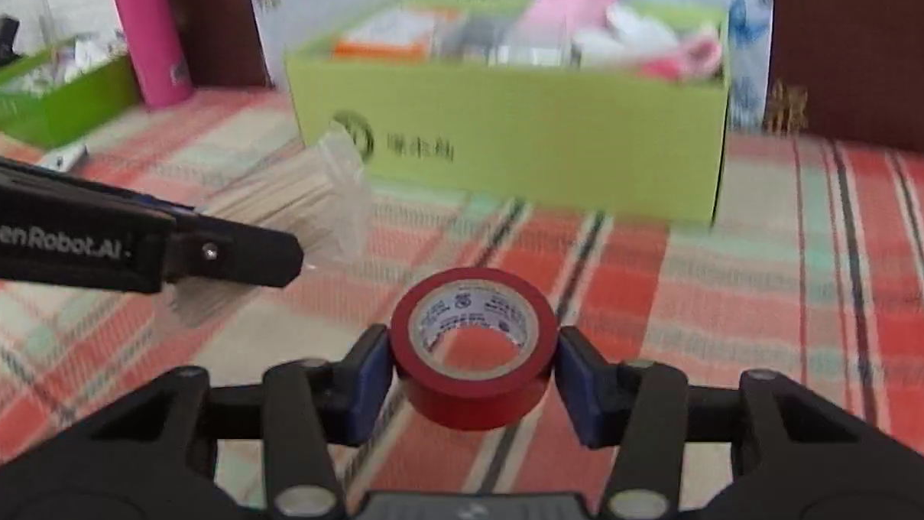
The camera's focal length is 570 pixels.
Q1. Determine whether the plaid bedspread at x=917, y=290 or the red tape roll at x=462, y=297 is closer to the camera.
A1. The red tape roll is closer to the camera.

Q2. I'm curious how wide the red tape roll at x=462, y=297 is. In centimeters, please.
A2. About 3.7 centimeters.

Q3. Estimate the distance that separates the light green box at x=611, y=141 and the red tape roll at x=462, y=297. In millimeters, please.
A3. Somewhere around 184 millimeters.

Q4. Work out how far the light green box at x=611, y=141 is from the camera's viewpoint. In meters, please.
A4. It's roughly 0.297 meters from the lens.

